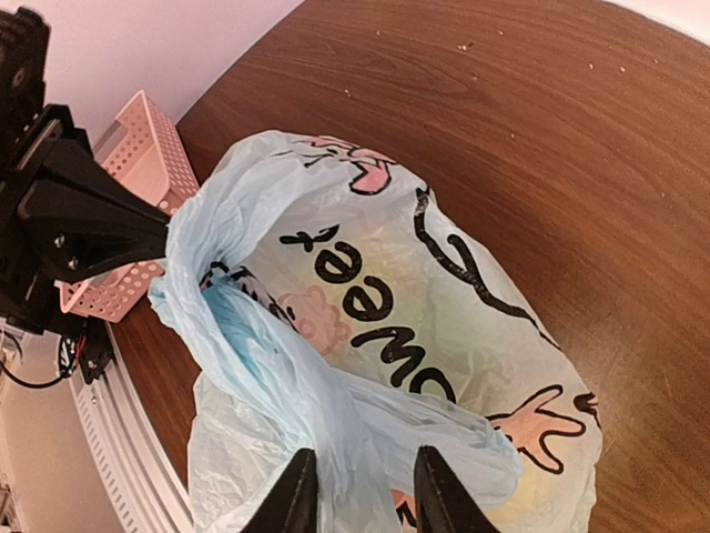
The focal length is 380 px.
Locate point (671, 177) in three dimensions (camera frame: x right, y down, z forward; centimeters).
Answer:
(25.1, -7.0, 22.6)

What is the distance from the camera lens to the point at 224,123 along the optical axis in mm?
469

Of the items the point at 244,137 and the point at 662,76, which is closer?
the point at 662,76

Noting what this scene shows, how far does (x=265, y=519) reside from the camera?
6.0cm

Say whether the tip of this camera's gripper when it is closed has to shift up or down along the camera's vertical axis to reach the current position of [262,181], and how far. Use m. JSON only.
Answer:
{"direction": "up", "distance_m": 0.090}

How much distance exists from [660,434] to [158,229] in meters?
0.314

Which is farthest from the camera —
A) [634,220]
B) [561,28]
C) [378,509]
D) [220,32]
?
[220,32]

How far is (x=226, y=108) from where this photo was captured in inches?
19.04

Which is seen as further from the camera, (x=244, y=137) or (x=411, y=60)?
(x=244, y=137)

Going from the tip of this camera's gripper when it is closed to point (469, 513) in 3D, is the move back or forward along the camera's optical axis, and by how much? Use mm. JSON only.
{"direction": "back", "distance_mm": 32}

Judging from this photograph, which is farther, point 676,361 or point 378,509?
point 676,361

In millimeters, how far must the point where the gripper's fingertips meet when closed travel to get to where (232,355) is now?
60

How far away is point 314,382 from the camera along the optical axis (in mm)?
117

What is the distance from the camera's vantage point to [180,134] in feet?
1.670

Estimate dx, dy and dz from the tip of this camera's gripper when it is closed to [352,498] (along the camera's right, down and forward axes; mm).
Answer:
(-4, 16, 7)

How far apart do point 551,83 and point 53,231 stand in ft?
1.289

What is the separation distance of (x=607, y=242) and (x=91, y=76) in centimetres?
67.9

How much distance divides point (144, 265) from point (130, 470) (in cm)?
23.0

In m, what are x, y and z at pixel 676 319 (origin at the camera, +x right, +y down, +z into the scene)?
(0.218, 0.038, 0.194)

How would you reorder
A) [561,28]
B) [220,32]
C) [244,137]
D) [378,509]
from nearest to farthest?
[378,509] → [561,28] → [244,137] → [220,32]

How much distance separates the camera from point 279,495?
68mm

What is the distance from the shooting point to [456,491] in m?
0.068

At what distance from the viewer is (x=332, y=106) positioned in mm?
394

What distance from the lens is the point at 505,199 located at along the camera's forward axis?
27.8 cm

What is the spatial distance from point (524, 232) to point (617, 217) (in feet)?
0.252

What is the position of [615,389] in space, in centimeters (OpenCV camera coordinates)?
(16.7, 8.2, 19.8)

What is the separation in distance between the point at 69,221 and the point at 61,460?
0.494m
